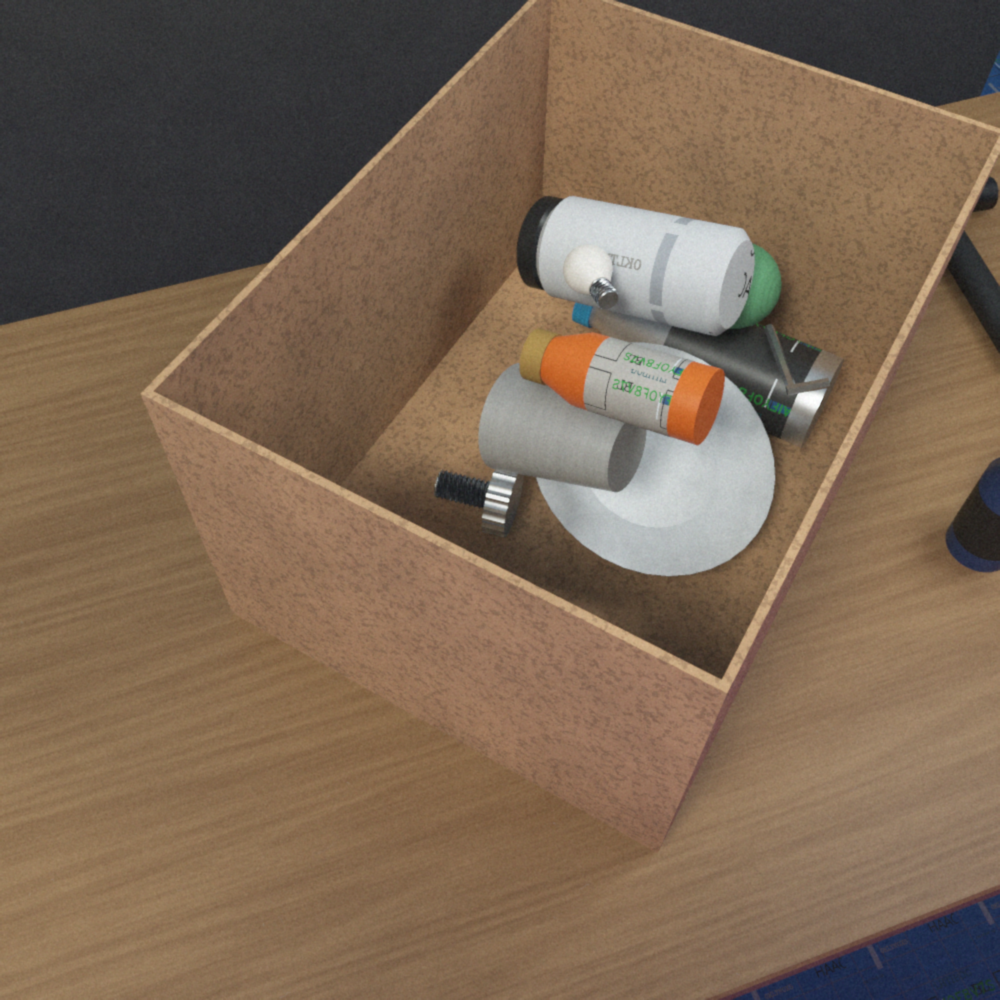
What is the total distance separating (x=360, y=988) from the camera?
57.6cm

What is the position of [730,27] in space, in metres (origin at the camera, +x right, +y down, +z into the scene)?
(0.240, -0.492, 1.141)

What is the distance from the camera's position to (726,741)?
2.143ft

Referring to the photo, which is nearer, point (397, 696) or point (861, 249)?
point (397, 696)

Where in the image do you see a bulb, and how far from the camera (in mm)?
(591, 274), 649 mm

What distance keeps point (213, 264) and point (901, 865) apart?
2.912 feet

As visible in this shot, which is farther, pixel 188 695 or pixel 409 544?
pixel 188 695

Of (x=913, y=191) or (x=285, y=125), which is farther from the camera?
(x=285, y=125)

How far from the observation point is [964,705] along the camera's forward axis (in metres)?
0.667

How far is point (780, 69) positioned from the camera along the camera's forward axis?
667 mm

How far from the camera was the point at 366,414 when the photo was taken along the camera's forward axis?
738 millimetres

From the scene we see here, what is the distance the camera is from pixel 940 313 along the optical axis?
0.847 meters

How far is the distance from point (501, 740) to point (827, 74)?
43.7 centimetres

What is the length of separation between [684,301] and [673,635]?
20.7 cm

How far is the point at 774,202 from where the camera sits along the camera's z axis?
0.741 metres

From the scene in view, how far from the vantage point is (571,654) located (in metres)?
0.482

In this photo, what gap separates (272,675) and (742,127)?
0.461 metres

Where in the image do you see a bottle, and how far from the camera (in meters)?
(626, 382), 0.579 meters

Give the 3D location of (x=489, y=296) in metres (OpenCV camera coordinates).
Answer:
(-0.008, -0.157, 0.843)
